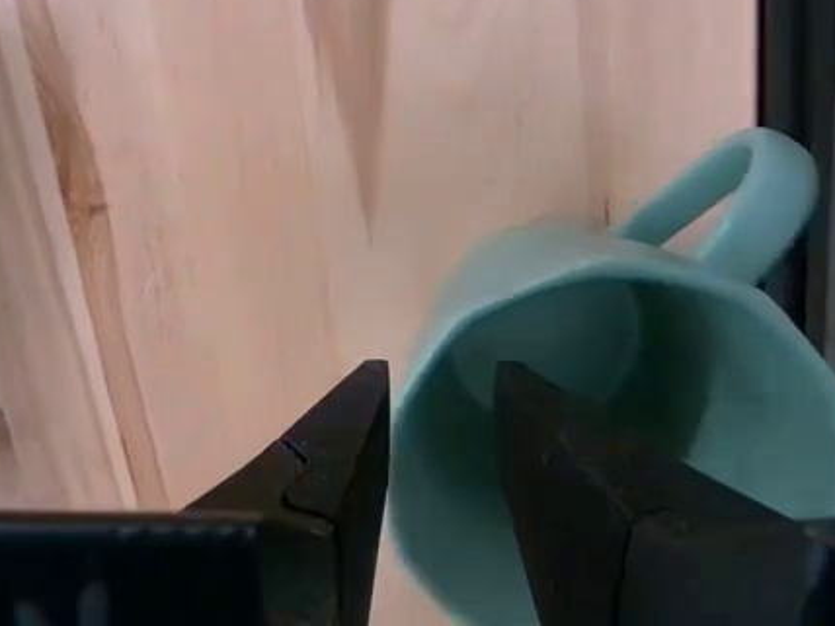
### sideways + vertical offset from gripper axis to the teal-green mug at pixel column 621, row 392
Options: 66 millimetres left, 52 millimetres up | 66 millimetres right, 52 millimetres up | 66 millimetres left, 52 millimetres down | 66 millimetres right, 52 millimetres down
66 millimetres right, 52 millimetres down

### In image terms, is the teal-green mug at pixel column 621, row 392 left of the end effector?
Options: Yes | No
No

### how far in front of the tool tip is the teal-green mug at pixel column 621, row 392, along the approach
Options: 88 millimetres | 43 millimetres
88 millimetres

